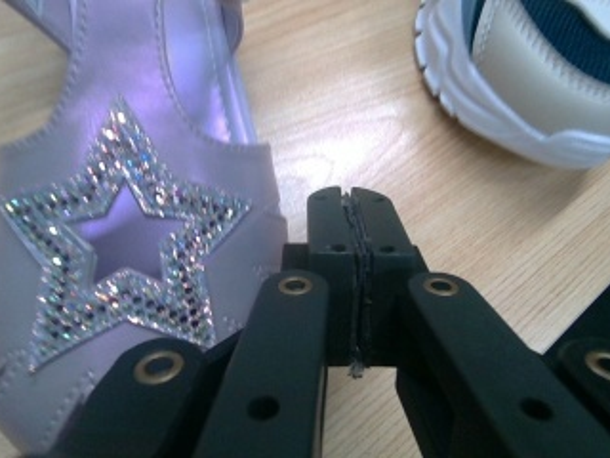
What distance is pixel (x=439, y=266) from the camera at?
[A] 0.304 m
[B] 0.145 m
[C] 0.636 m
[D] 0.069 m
[B]
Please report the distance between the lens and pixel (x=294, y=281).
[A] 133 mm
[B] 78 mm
[B]
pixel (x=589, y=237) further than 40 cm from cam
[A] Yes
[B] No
[B]
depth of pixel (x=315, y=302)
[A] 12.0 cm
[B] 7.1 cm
[B]
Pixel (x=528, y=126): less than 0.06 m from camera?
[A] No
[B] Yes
[A]
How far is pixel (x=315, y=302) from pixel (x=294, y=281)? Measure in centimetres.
0.8 cm
